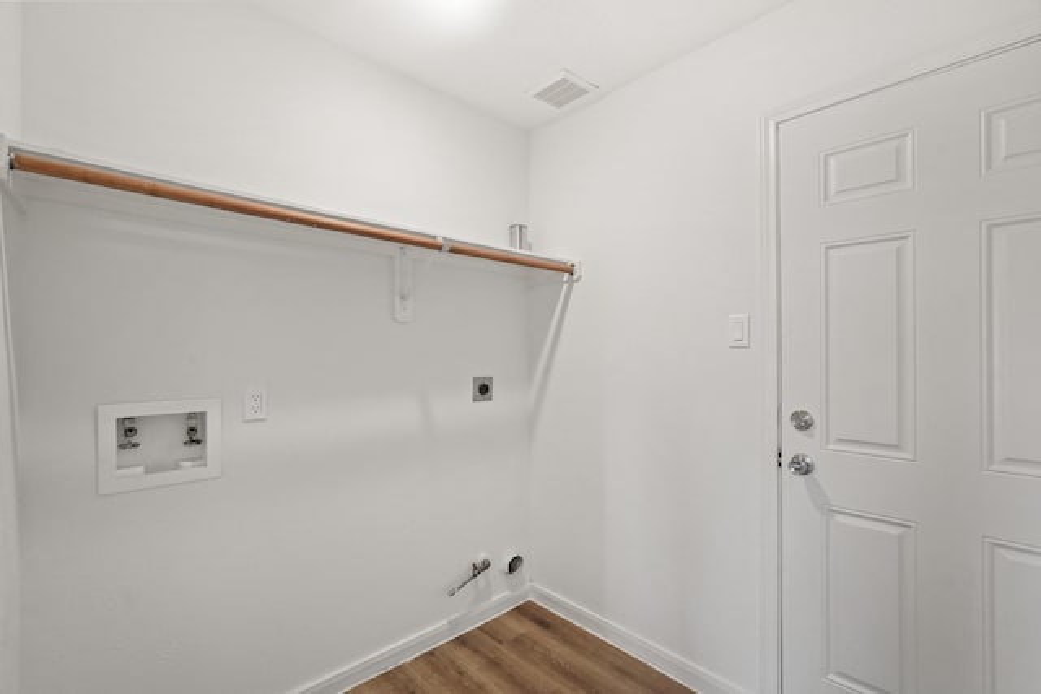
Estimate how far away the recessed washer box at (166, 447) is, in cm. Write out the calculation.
Edges: (95, 447), (222, 447)
Real span ≈ 37.5 cm
Apparent span = 222 - 95 = 127 px
Focal length ≈ 470 px
Depth = focal length × real span / apparent span = 470 × 37.5 / 127 = 138.8 cm
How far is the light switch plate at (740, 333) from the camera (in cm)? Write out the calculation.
Edges: (738, 314), (738, 349)
Real span ≈ 12.4 cm
Apparent span = 349 - 314 = 35 px
Depth = focal length × real span / apparent span = 470 × 12.4 / 35 = 166.5 cm
